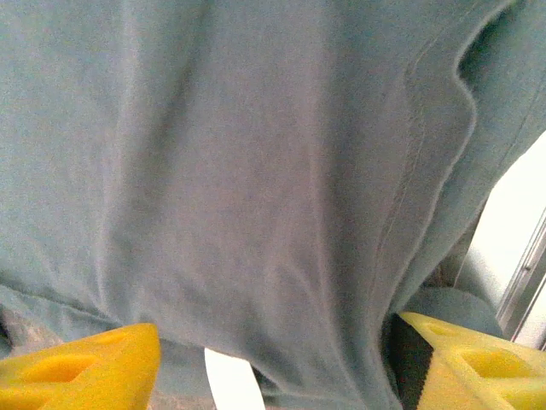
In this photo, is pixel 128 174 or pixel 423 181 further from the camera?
pixel 128 174

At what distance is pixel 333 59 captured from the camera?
11.7 centimetres

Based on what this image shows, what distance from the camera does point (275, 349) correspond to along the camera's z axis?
0.562 feet

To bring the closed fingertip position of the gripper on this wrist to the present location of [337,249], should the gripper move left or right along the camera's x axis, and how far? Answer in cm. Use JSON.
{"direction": "right", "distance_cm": 2.7}

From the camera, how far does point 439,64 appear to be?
4.08 inches

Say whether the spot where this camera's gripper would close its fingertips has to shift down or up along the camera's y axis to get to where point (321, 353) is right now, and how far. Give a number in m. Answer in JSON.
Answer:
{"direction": "down", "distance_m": 0.035}

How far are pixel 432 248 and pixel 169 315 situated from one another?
15.5 centimetres

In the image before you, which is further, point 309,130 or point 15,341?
point 15,341

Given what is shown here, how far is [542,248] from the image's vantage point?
4.22 inches

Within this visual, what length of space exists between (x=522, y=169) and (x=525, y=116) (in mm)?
17

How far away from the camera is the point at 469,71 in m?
0.101

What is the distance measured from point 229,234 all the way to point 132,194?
60 millimetres

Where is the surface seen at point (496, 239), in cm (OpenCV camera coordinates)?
(7.8, 1.1, 11.3)

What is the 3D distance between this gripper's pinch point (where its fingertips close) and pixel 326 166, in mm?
65

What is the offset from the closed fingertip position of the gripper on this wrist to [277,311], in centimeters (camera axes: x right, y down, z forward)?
(0.3, 1.8, 7.3)

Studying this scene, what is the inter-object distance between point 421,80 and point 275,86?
0.052m

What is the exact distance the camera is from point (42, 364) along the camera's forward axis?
69 mm

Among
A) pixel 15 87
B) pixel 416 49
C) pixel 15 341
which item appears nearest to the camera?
pixel 416 49

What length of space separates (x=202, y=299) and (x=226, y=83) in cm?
11.7

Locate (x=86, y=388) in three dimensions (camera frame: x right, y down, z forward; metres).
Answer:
(-0.033, 0.033, 0.060)

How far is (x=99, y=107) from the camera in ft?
0.566

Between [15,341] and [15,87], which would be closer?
[15,87]

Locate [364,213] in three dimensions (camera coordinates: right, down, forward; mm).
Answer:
(37, 3, 128)

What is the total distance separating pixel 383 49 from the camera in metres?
0.111

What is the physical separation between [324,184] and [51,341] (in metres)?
0.294

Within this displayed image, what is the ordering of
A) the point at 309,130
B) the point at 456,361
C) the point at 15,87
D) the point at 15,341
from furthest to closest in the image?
the point at 15,341
the point at 15,87
the point at 309,130
the point at 456,361

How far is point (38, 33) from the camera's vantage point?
0.571 ft
